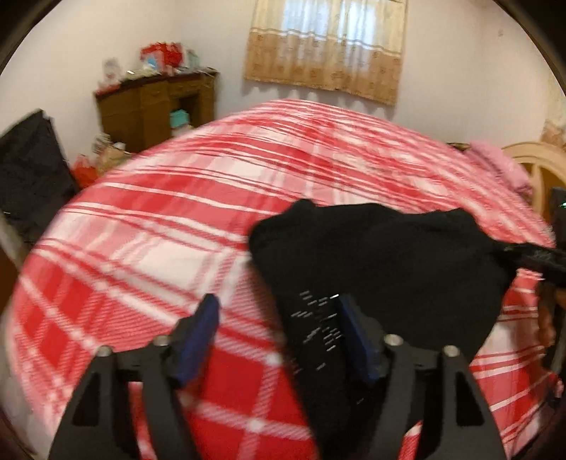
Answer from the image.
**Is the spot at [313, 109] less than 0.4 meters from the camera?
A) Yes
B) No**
B) No

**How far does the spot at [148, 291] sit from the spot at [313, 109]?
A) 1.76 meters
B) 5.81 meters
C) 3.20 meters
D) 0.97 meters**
D) 0.97 meters

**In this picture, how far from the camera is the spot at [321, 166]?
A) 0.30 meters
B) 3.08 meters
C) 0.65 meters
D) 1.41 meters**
A) 0.30 meters

